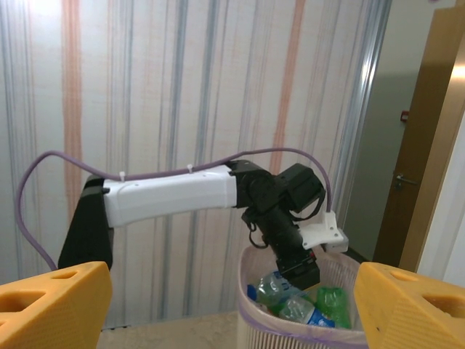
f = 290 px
sideways alignment to the bin at [298, 332]: 9 centimetres to the right
the bin at [298, 332] forward distance from tips along the approach axis: 18 centimetres
wrist-cam vertical offset from the gripper's centerline to the bin at [298, 332]: 30 centimetres down
